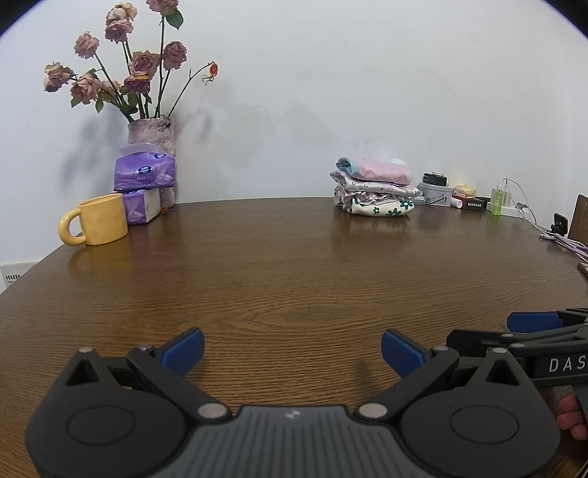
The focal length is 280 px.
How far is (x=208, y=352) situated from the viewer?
0.188 metres

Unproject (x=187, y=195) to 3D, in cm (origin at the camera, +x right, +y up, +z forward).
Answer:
(-30.6, 20.4, 73.4)

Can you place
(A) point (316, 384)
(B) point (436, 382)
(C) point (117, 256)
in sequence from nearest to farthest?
(B) point (436, 382) → (A) point (316, 384) → (C) point (117, 256)

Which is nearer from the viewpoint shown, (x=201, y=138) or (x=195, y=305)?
(x=195, y=305)

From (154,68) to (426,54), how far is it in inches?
32.71

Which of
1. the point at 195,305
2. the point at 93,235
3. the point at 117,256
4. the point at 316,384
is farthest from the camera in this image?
the point at 93,235

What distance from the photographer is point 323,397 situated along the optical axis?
0.504 feet

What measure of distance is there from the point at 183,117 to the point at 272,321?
68.9cm

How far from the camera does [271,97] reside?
660 mm

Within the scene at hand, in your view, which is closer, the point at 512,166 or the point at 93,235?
the point at 93,235

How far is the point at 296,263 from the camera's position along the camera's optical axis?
1.109 ft

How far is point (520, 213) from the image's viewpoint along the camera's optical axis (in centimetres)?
75.3

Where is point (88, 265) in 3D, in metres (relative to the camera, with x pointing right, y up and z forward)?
(-0.304, 0.001, 0.322)

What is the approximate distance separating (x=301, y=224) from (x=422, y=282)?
26.1 cm

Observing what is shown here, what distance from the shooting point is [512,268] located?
335 mm

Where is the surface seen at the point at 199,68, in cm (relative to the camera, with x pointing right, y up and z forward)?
(-26.6, 55.7, 59.0)

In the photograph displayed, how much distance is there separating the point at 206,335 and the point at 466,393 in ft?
0.622

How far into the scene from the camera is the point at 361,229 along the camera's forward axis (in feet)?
1.582

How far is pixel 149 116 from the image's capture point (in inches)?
21.36

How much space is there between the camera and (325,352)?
0.192 metres

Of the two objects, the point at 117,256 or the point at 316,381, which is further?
the point at 117,256

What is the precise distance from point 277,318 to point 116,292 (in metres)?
0.186

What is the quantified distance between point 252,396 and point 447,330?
0.172 metres
